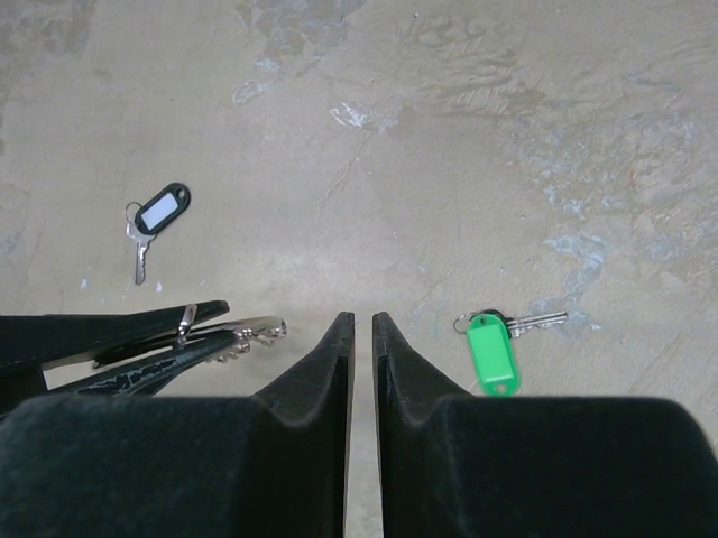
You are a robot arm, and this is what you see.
Give the distance from the end effector fingertips to the silver key @ <143, 240>. Write numbers in words.
Twenty-four centimetres
Is the green tag positioned less than 5 centimetres from the arm's fingertips?
No
